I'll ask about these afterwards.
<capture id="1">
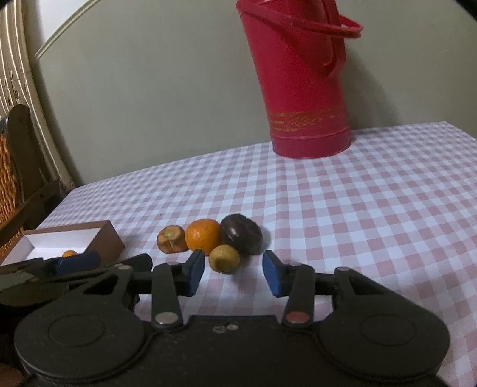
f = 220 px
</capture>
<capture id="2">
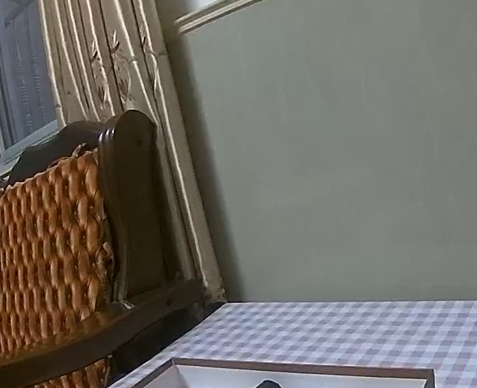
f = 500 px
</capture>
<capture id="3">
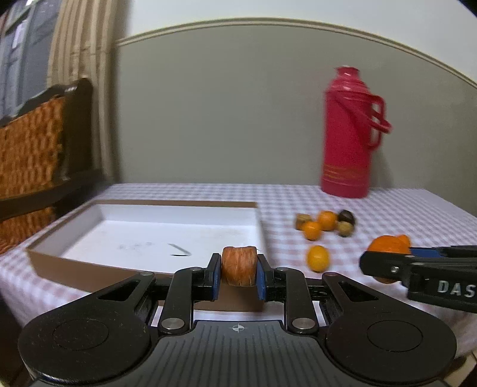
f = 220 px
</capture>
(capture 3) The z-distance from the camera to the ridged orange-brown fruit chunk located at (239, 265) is 13.4 cm.
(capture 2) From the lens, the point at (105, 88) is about 98.6 cm away.
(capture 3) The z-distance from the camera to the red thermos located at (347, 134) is 49.6 cm.
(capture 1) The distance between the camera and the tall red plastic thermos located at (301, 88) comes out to 28.6 cm.
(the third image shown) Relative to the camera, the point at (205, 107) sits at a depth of 63.9 cm.
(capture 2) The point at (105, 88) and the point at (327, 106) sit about 45.0 cm from each other.
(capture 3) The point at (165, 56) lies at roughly 59.0 cm from the camera.
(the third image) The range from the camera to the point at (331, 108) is 50.7 cm.
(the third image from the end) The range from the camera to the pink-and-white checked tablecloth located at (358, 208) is 21.2 cm.
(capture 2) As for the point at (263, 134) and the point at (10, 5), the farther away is the point at (10, 5).
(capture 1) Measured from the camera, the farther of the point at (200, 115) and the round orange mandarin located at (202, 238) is the point at (200, 115).
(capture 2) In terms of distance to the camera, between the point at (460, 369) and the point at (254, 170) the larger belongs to the point at (254, 170).
